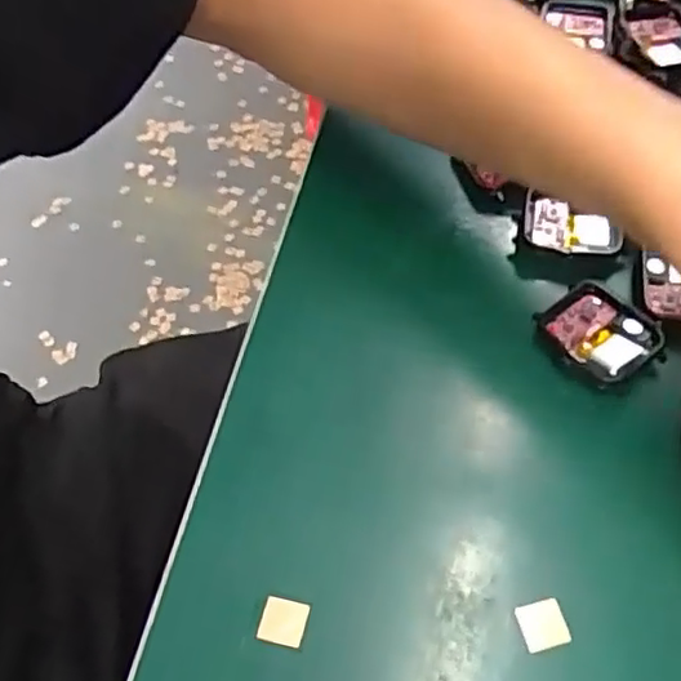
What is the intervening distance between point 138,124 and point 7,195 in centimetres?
27.4

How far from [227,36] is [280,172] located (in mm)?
1050

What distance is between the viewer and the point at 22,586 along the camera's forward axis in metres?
0.45

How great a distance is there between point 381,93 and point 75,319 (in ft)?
3.38

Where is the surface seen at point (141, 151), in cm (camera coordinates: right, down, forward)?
(-36.8, -34.5, 145.1)

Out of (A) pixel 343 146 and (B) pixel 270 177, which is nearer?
(A) pixel 343 146

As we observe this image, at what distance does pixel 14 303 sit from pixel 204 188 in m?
0.38

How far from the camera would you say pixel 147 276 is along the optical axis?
129.3cm

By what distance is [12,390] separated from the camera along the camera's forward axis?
0.51m

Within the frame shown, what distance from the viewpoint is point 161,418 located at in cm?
49.1

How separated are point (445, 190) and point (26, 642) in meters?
0.36

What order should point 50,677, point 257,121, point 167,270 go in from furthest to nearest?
point 257,121 → point 167,270 → point 50,677

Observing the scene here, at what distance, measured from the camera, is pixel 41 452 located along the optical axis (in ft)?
1.56

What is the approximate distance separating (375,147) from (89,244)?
1077 millimetres

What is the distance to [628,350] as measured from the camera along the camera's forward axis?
31.4cm

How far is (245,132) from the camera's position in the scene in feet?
4.86

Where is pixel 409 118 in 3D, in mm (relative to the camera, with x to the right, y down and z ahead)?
(29, -93, 334)

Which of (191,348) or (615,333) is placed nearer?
(615,333)

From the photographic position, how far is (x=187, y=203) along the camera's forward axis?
4.568ft

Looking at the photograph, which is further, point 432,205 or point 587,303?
point 432,205

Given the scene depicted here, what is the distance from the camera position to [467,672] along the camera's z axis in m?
0.26

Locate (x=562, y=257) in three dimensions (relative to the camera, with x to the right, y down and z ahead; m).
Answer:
(0.097, -0.036, 0.344)

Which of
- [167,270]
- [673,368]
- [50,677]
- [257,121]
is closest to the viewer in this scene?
[673,368]
